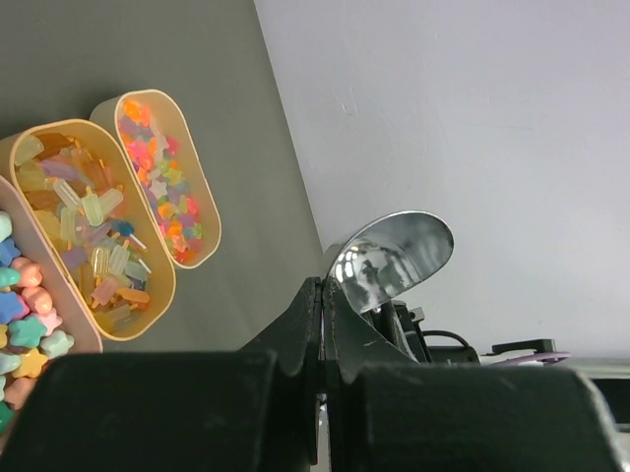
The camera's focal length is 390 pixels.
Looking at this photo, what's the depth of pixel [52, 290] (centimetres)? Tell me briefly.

I'd estimate 30.0 centimeters.

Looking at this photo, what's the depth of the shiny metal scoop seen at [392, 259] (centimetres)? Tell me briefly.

I'd estimate 18.8 centimeters.

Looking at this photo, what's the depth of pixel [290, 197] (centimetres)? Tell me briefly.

I'd estimate 77.9 centimeters.

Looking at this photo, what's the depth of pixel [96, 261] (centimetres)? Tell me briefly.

I'd estimate 34.3 centimeters.

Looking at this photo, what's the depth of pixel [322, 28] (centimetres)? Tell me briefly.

I'd estimate 74.9 centimeters.

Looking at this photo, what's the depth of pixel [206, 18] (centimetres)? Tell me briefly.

I'd estimate 56.5 centimeters.

